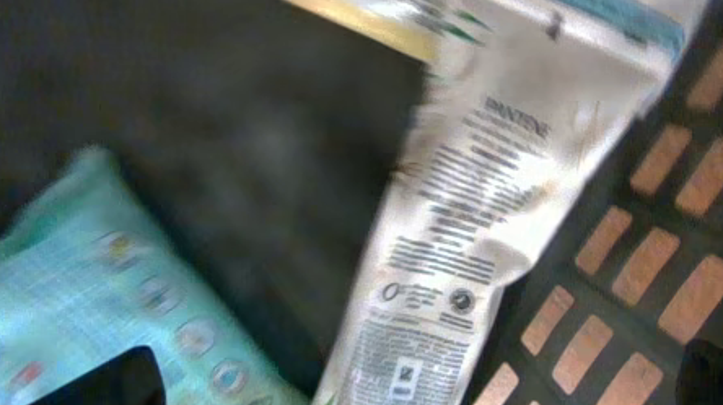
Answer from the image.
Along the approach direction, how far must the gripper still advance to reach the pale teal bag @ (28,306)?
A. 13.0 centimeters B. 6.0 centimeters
B
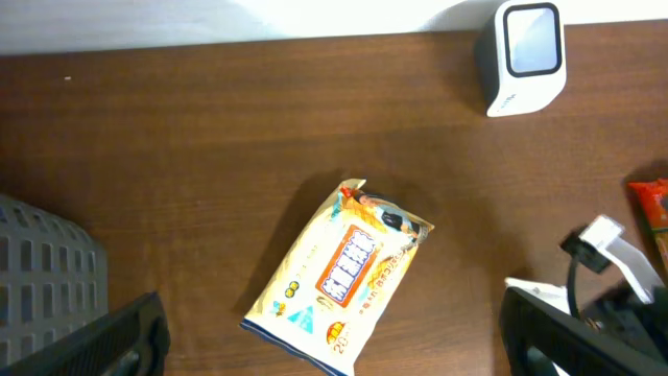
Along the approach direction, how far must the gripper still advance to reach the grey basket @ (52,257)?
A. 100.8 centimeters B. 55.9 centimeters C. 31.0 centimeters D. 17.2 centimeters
D
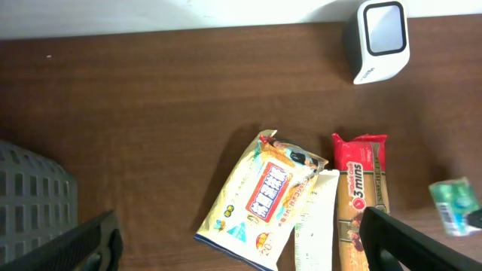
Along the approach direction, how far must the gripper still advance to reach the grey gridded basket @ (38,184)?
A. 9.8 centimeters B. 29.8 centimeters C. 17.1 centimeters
C
